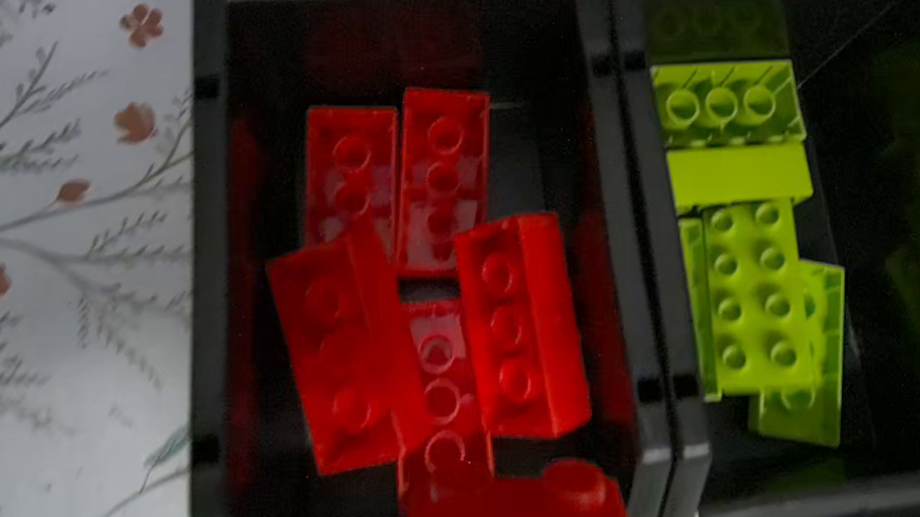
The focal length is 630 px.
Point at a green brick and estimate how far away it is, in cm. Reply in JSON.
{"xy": [721, 103], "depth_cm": 24.2}
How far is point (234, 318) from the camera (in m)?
0.16
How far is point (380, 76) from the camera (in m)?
0.22
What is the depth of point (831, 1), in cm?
21.5
